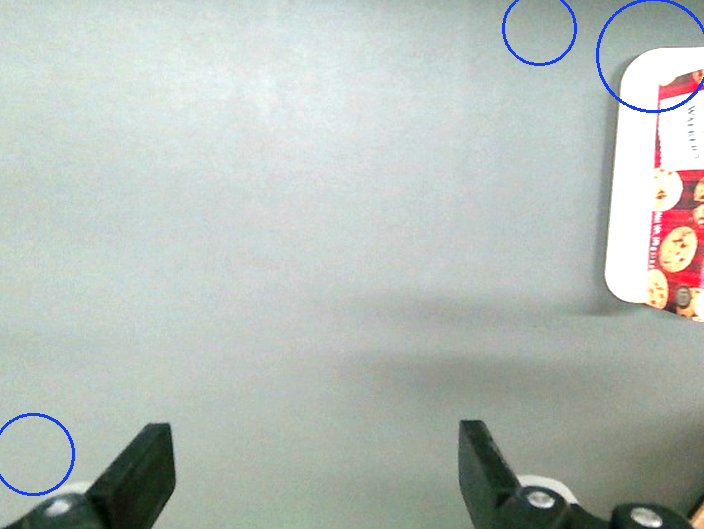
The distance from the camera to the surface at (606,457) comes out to 59.6 centimeters.
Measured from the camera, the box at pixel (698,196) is 47.4 centimeters away.
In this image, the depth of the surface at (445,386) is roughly 58.7 centimeters.
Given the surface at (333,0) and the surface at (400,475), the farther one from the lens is the surface at (400,475).
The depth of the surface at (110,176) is 55.3 centimeters.
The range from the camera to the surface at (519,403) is 58.7 centimeters.
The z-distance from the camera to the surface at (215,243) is 56.3 centimeters.
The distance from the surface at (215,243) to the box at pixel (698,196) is 50.3 centimeters.
